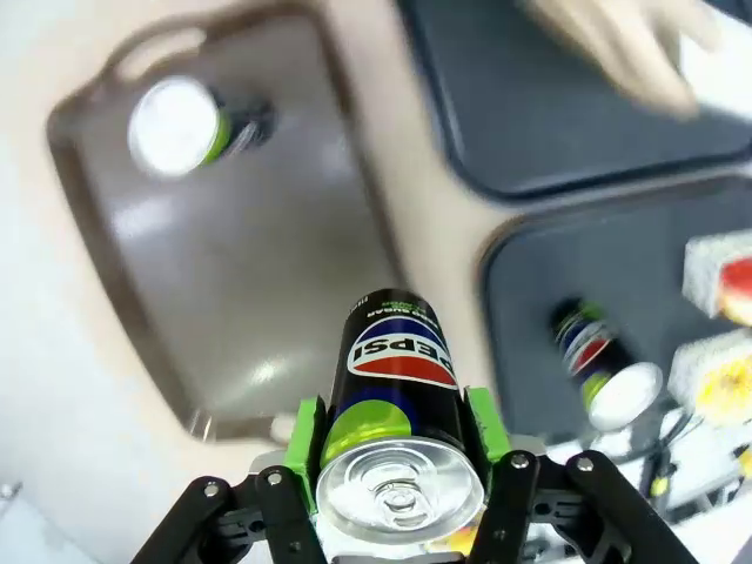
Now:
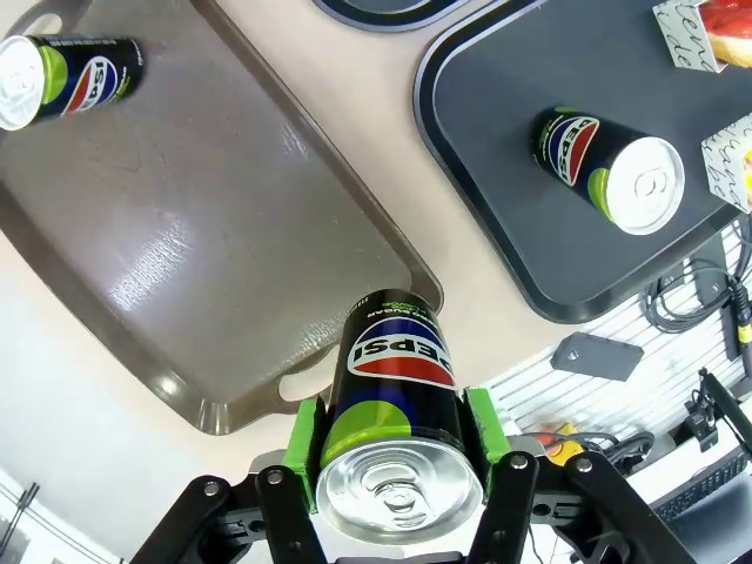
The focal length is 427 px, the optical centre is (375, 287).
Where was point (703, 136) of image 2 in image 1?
[680, 343]
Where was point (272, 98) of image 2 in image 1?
[377, 212]
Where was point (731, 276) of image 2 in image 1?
[660, 441]
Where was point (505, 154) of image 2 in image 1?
[529, 320]
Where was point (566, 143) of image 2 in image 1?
[579, 344]
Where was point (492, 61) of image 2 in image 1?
[552, 251]
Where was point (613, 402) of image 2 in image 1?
hidden
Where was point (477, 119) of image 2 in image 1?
[521, 289]
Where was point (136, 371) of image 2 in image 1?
[154, 369]
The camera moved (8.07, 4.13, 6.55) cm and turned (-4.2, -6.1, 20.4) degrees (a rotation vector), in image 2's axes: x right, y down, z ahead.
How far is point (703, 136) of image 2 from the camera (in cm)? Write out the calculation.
Same point in image 1: (680, 343)
Lens distortion: too large to triangulate
Estimated depth ≈ 26.7 cm
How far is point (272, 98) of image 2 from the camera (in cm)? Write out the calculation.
Same point in image 1: (377, 212)
Lens distortion: too large to triangulate
Estimated depth ≈ 26.4 cm
